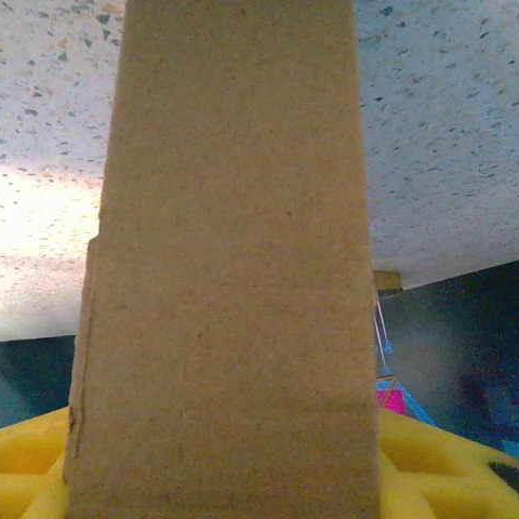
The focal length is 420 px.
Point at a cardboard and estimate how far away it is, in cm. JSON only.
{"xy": [228, 271], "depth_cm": 5.8}
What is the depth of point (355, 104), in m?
0.06
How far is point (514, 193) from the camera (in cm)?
23.1
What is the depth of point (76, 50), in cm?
9.5
